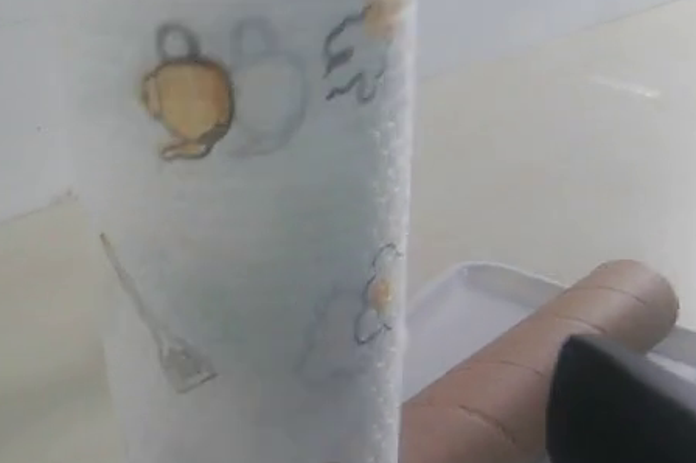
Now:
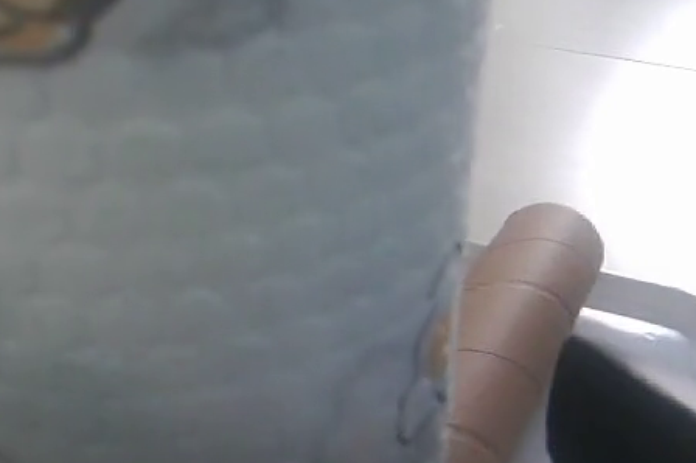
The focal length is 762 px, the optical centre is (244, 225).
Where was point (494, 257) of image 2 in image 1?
[565, 296]
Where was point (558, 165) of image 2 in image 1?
[677, 231]
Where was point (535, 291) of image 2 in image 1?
[590, 329]
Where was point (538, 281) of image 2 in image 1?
[598, 323]
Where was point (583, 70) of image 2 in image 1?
out of view
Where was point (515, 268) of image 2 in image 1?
[579, 308]
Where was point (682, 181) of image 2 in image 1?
out of view
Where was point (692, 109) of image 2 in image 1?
out of view
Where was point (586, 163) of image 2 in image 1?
out of view
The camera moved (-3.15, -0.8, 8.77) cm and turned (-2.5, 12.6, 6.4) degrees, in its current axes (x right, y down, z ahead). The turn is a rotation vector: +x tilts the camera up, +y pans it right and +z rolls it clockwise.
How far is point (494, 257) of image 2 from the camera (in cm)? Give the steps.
In image 1: (565, 296)
Lens distortion: small
Corrected for the turn = (565, 296) rotated by (2.5, -12.6, -6.4) degrees = (385, 234)
Disparity in x = 385 - 494 = -109 px
Pixels from centre = 385 - 244 = 141 px
Depth = (focal length * move right - pixels from centre * move ahead) / disparity = (762 * (-3.15) - 141 * 8.77) / (-109) = (-2400.3 - 1236.57) / (-109) = -3636.87 / (-109) = 33.4 cm
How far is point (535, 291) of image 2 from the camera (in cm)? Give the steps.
In image 1: (590, 329)
Lens distortion: small
Corrected for the turn = (590, 329) rotated by (2.5, -12.6, -6.4) degrees = (410, 262)
Disparity in x = 410 - 535 = -125 px
Pixels from centre = 410 - 244 = 166 px
Depth = (focal length * move right - pixels from centre * move ahead) / disparity = (762 * (-3.15) - 166 * 8.77) / (-125) = (-2400.3 - 1455.82) / (-125) = -3856.12 / (-125) = 30.8 cm
